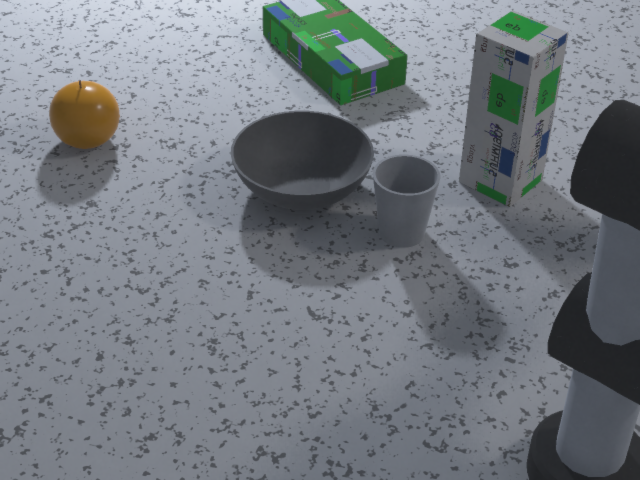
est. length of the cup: 10 cm.
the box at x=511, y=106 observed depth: 122 cm.
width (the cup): 6 cm.
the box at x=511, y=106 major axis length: 21 cm.
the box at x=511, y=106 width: 10 cm.
